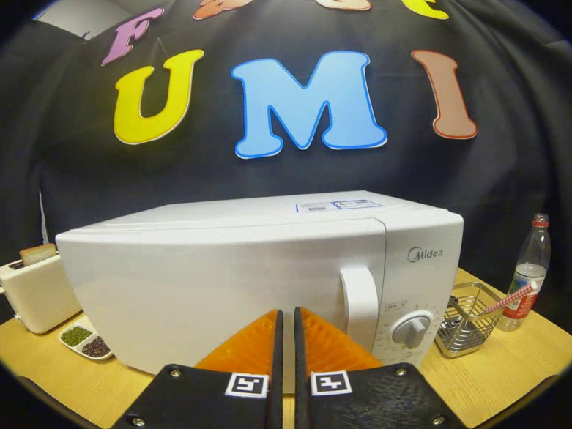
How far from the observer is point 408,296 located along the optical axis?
15.0 centimetres

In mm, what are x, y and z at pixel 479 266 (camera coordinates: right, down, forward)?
(540, 167, 493)

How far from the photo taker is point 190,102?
1.608 feet

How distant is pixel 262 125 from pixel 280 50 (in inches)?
9.47

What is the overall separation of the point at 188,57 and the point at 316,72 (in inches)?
14.23

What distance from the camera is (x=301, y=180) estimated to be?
49.1 cm

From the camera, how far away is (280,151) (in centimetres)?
48.5

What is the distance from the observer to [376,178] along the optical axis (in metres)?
0.473

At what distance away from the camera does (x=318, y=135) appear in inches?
18.47

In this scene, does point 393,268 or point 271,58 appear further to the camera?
point 271,58

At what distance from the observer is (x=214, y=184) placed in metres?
0.515

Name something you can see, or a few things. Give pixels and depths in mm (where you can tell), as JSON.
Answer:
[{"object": "wire basket", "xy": [466, 325]}, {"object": "clear plastic bottle", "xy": [528, 272]}, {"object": "striped straw", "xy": [510, 299]}, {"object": "bench", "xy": [502, 375]}, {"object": "microwave", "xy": [261, 276], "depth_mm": 146}, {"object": "round knob", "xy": [411, 330]}]

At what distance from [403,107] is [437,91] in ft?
0.402

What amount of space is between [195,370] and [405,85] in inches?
24.46

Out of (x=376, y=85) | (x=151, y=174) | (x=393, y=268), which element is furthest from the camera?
(x=151, y=174)

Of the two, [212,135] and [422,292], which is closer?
[422,292]

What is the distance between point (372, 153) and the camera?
1.519 ft

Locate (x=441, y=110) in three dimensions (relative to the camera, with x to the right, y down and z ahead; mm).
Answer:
(359, -277, 420)
